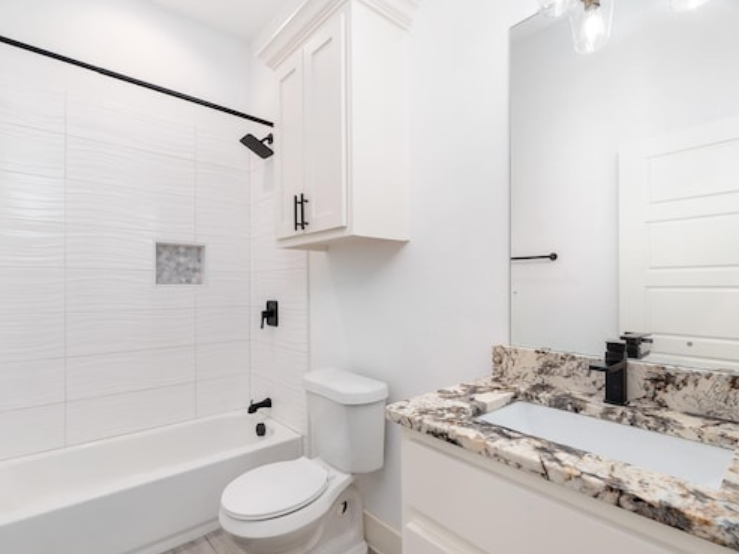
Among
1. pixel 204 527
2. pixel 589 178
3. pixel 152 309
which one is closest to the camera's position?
pixel 589 178

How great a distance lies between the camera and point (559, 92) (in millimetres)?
1243

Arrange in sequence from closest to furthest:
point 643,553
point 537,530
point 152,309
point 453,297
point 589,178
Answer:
point 643,553, point 537,530, point 589,178, point 453,297, point 152,309

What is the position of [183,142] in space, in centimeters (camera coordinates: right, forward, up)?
(-116, 232, 83)

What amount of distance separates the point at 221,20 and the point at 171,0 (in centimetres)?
28

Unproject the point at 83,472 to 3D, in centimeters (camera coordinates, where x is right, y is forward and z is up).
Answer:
(-149, 187, -102)

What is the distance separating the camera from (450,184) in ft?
4.82

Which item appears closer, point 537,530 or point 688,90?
point 537,530

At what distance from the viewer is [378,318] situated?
1.73 meters

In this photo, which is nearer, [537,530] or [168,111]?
[537,530]

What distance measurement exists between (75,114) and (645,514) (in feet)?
8.88

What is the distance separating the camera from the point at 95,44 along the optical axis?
6.70ft

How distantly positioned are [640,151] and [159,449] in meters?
2.59

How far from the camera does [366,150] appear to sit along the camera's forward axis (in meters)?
1.48

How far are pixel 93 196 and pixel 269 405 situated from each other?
1533 millimetres

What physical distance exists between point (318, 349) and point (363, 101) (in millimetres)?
1231

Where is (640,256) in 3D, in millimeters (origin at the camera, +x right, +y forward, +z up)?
(735, 1060, 52)

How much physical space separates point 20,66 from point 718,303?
2932mm

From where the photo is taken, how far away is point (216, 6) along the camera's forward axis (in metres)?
2.25

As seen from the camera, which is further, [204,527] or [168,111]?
[168,111]

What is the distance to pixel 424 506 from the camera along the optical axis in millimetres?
874

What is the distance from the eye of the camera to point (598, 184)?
1.15m

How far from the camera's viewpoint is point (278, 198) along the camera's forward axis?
5.86ft
